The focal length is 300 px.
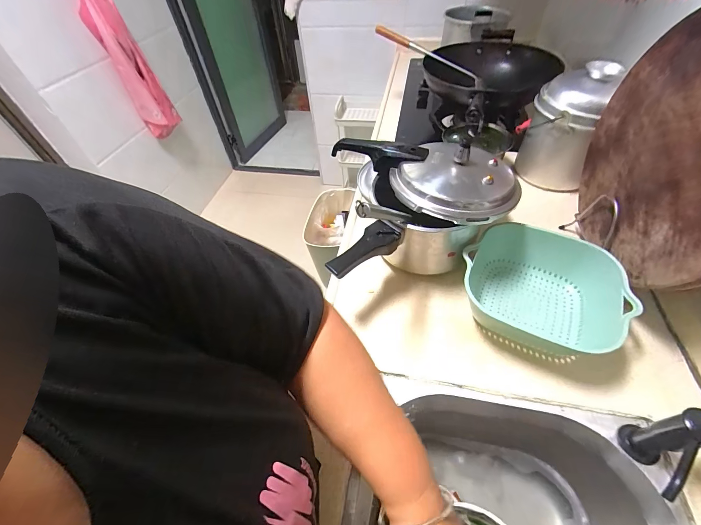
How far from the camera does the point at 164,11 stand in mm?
1574

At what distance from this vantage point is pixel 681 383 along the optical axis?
0.456 m

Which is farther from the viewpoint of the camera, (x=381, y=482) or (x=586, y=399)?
(x=586, y=399)

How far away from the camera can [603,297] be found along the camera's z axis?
1.732 ft

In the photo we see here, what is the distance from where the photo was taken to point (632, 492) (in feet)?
1.193

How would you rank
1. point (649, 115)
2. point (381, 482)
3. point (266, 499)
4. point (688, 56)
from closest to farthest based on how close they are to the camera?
point (266, 499), point (381, 482), point (688, 56), point (649, 115)

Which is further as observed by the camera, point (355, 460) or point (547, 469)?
point (547, 469)

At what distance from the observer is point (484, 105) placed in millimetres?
836

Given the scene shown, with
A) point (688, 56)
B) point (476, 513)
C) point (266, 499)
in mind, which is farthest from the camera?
point (688, 56)

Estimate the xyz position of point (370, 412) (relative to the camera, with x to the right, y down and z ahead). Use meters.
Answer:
(0.019, 0.141, 0.285)

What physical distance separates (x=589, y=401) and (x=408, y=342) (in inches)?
10.60

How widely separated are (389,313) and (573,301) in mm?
337

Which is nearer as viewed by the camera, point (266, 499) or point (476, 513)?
point (266, 499)

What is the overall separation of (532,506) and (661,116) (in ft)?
2.184

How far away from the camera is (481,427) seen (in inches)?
20.07

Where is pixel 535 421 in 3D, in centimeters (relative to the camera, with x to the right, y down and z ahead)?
(27.4, 23.6, 44.9)

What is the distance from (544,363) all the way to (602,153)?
45.1cm

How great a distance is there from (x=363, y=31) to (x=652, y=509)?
6.684 ft

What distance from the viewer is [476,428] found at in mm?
517

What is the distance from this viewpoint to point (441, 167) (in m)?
0.526

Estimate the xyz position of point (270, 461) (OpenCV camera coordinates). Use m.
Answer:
(-0.055, 0.136, 0.206)

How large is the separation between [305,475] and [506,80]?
52.74 inches

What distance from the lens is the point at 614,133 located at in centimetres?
58.6
